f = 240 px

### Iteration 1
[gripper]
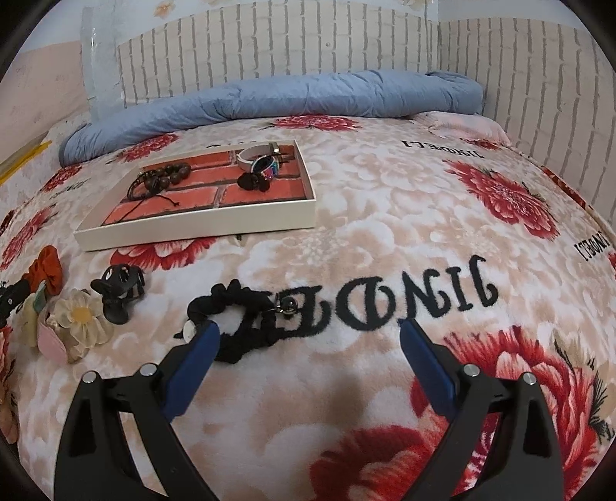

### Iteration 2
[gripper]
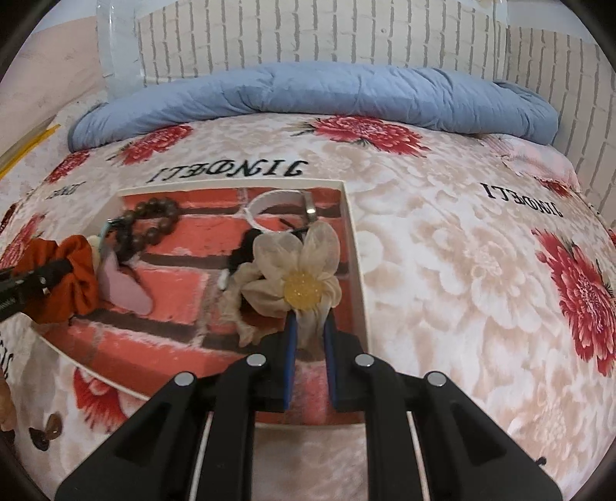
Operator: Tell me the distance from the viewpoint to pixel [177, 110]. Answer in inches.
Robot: 21.7 in
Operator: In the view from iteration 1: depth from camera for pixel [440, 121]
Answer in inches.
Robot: 25.1 in
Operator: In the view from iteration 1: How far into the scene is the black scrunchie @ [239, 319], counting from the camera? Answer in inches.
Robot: 6.5 in
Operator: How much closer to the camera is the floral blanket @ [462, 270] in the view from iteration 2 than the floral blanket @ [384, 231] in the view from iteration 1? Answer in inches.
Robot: 1.5 in
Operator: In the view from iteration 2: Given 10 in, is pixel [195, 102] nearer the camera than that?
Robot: no
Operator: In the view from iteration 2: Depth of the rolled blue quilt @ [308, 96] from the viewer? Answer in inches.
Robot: 21.0 in
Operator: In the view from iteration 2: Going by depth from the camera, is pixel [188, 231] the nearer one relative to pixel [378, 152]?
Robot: yes
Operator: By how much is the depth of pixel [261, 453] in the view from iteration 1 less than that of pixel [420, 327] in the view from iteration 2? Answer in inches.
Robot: 2.8 in
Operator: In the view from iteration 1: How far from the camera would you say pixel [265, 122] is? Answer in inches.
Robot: 25.9 in
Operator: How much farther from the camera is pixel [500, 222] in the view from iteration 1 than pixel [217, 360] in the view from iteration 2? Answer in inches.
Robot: 4.3 in
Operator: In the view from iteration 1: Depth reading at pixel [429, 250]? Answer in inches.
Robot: 8.5 in
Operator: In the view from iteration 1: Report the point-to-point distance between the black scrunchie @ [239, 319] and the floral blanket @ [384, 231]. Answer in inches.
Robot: 6.5 in
